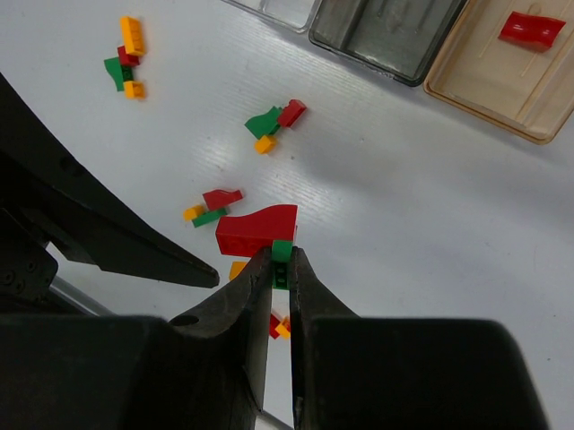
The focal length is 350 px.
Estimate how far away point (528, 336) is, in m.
0.290
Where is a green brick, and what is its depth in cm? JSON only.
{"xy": [208, 219], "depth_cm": 34.8}
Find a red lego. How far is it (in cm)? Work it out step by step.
Position in the image: (242, 235)
Edges: (218, 241), (295, 223)
Span in the image = √((295 − 218)² + (241 − 223)²) = 79 px
True span ≈ 3.3 cm
Depth = focal length × true span / span in the image = 350 × 3.3 / 79 = 14.6 cm
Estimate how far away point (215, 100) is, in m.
0.331
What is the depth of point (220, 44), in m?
0.317
